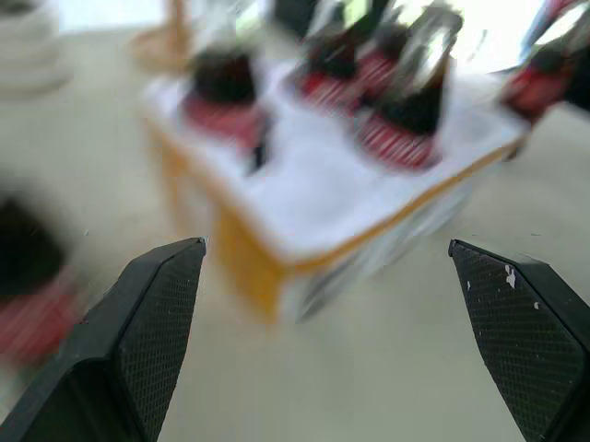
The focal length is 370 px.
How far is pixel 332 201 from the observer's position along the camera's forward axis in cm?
21.1

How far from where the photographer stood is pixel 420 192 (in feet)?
0.761

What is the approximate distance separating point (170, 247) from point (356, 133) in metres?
0.183

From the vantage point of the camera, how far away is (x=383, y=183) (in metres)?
0.228

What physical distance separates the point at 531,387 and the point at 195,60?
217 millimetres

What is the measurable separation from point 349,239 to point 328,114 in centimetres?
11.4

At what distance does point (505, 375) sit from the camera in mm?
79

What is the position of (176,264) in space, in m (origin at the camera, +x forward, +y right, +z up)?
(0.082, -0.027, -0.010)

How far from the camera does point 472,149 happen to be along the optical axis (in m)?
0.277

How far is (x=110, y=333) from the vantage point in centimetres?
5.9

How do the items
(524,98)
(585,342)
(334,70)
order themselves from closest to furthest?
(585,342) < (334,70) < (524,98)

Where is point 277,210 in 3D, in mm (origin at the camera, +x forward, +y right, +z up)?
(196, -9, 6)

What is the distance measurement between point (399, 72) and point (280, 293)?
0.147 m

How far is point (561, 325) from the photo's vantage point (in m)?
0.062

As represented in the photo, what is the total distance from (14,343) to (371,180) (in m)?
0.199

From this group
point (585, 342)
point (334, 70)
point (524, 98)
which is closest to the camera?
point (585, 342)

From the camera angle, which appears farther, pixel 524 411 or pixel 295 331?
pixel 295 331

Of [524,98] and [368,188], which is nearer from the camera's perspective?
[368,188]

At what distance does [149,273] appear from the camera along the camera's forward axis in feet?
0.235

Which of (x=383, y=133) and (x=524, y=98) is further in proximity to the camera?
(x=524, y=98)

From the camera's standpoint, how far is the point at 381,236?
9.10 inches

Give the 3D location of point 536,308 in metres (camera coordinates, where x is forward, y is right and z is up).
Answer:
(0.069, 0.046, -0.016)

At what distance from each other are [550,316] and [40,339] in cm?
18.4
